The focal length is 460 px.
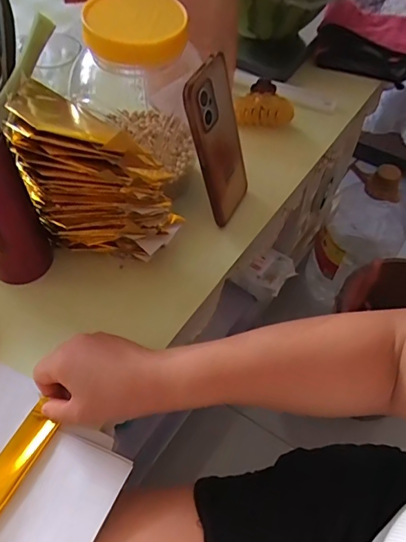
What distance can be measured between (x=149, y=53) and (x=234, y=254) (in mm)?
219

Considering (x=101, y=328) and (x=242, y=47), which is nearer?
(x=101, y=328)

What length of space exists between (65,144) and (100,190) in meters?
0.054

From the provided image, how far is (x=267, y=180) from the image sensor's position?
602 millimetres

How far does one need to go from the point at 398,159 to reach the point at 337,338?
114.0 cm

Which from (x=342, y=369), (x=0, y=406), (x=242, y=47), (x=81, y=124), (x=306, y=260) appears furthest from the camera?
(x=306, y=260)

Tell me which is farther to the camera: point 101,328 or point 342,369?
point 101,328

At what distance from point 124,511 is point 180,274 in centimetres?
25.2

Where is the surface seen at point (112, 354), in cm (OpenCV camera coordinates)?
(-7.3, 6.8, 36.4)

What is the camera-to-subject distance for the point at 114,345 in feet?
1.246

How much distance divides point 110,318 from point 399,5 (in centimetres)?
106.3

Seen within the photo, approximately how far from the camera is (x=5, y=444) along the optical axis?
1.295ft

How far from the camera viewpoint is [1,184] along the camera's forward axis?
40.4 centimetres

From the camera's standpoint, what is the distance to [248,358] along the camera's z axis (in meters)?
0.352

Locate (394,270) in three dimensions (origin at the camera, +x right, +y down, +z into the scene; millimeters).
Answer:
(335, 3, 824)

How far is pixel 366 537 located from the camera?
371 millimetres

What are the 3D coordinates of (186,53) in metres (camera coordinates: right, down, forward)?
(-0.018, -0.220, 0.502)

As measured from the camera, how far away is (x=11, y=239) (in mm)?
443

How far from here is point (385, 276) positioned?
0.826m

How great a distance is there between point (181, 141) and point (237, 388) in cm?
32.8

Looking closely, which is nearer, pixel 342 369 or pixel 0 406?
pixel 342 369

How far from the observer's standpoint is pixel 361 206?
1028 millimetres

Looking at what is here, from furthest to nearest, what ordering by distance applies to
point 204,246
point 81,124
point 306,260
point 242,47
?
1. point 306,260
2. point 242,47
3. point 204,246
4. point 81,124
